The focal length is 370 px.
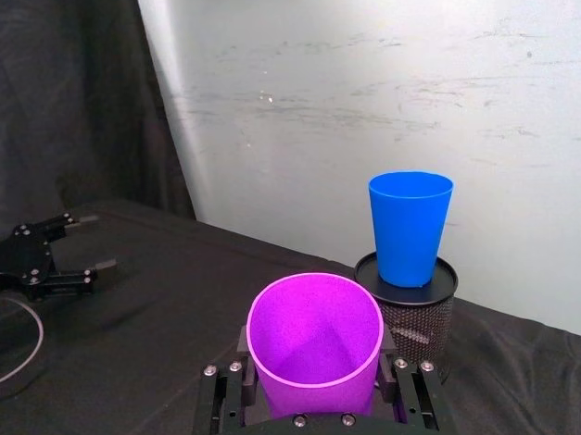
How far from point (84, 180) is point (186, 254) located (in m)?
0.400

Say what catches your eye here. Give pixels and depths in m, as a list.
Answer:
- purple cup [316,341]: 0.171 m
- blue cup [409,228]: 0.268 m

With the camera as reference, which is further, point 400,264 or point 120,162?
point 120,162

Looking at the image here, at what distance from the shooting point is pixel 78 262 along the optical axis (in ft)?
1.858

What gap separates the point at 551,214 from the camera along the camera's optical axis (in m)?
0.597

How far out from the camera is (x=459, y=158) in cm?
64.9

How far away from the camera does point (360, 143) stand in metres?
0.751

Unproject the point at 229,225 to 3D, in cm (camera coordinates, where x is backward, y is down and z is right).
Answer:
(-110.4, 2.4, -18.4)

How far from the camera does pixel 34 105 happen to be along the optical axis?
712 mm

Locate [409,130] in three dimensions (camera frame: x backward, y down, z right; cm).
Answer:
(-68.3, -16.2, 22.2)

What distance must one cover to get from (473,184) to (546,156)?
11.5cm

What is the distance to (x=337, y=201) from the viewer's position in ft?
2.750

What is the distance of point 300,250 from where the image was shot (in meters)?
0.967

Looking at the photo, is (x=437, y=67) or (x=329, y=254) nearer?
(x=437, y=67)

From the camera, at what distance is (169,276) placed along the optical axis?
0.515 m

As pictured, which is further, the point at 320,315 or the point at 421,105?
the point at 421,105

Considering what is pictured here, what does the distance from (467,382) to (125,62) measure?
88.7 centimetres

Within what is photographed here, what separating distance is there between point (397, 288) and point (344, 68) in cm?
54.2
